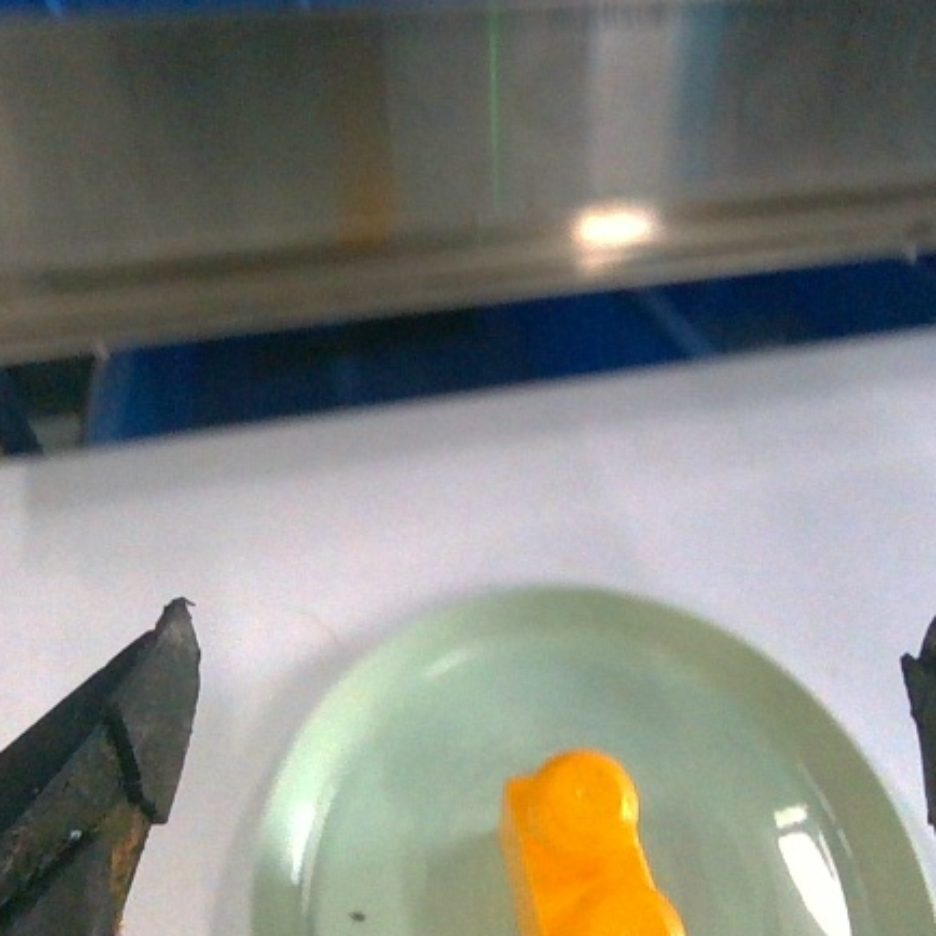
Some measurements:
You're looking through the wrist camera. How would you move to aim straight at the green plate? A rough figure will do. right: 0.08 m and down: 0.15 m
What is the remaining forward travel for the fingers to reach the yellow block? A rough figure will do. approx. 0.04 m
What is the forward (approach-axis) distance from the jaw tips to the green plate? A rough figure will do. approx. 0.09 m
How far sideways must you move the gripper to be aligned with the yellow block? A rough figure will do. right: 0.02 m
